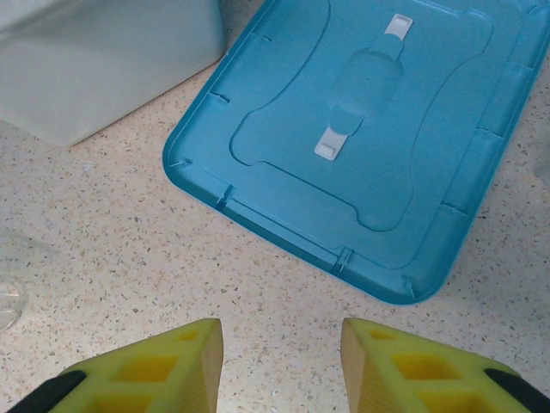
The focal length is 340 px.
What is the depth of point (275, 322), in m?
0.252
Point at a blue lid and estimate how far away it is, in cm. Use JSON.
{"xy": [348, 131], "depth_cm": 28.6}
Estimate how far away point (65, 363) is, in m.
0.254
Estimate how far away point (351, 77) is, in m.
0.301
